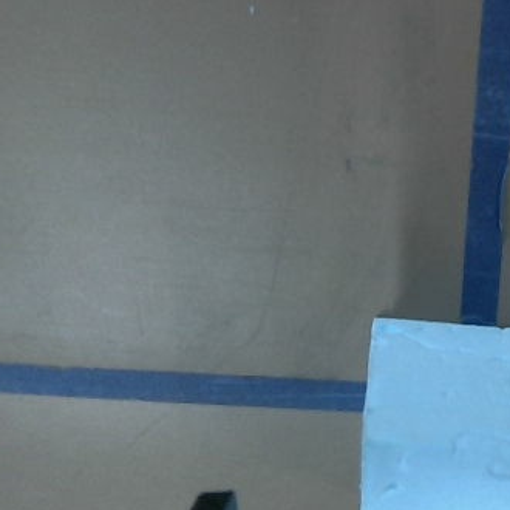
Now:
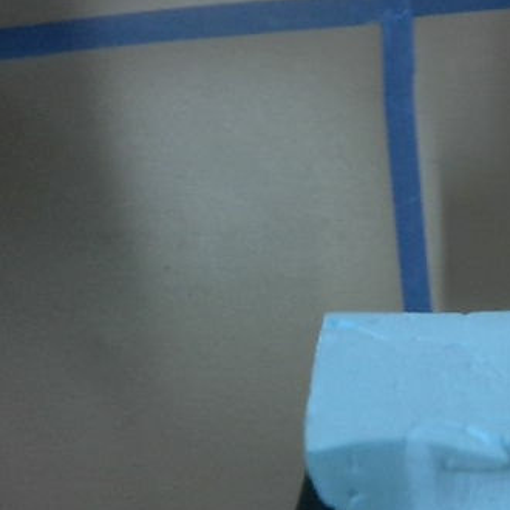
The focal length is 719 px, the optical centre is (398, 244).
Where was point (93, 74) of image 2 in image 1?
out of view
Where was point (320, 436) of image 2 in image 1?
moved
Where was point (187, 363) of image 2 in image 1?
out of view
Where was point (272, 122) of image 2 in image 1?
out of view
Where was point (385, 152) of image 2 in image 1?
out of view
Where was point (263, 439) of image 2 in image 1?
out of view
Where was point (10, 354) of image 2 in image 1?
out of view
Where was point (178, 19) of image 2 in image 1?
out of view
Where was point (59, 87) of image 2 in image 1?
out of view
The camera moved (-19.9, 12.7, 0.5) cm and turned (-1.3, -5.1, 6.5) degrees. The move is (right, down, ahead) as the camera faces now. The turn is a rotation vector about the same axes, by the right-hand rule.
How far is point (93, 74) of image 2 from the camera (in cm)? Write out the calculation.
Same point in image 1: out of view, so can't triangulate
Depth ≈ 23.9 cm
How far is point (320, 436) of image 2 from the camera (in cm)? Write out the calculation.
Same point in image 1: it moved, so can't triangulate
Depth ≈ 13.9 cm
